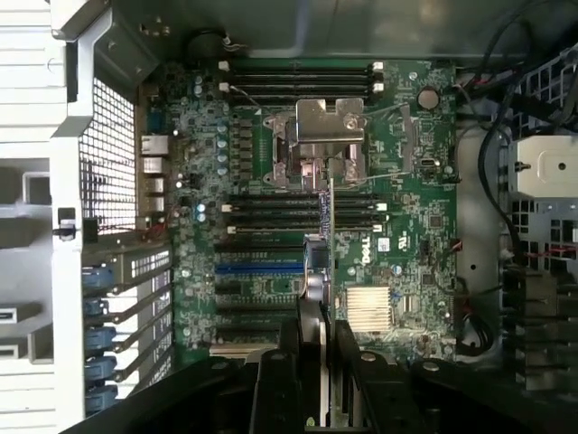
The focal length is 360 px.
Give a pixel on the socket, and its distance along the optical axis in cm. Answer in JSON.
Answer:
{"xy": [352, 165], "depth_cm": 34.5}

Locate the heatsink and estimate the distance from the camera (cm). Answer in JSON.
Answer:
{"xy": [370, 310], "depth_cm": 34.9}

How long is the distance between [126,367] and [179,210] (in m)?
0.15

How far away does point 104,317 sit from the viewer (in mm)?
240

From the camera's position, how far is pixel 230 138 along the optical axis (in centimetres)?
34.9

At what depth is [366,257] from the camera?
352 millimetres

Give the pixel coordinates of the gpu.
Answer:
[326, 235]

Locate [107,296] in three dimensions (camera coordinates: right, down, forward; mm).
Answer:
(-123, 51, 241)

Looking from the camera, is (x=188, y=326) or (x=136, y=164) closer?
(x=136, y=164)

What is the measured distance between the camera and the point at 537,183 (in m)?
0.27

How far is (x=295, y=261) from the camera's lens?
351 mm

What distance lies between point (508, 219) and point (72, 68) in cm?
36.5

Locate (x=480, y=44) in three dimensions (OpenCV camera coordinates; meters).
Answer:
(0.175, -0.161, 0.322)

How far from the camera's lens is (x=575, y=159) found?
0.27m

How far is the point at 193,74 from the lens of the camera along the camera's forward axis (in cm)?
34.8

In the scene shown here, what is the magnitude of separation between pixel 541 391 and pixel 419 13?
1.035 feet

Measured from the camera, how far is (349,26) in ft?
0.96

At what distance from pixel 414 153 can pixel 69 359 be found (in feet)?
1.06

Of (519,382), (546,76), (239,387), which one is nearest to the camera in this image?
(239,387)

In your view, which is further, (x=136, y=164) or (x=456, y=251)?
(x=456, y=251)
